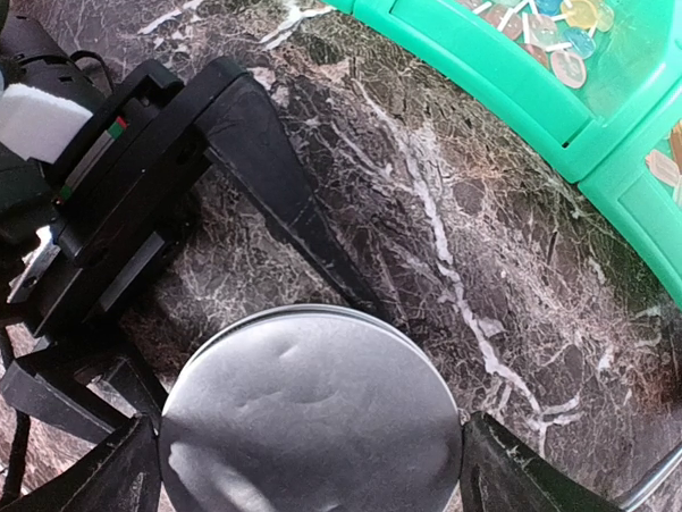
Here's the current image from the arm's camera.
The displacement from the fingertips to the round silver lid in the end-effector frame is 0 mm right, 11 mm up and 1 mm forward.
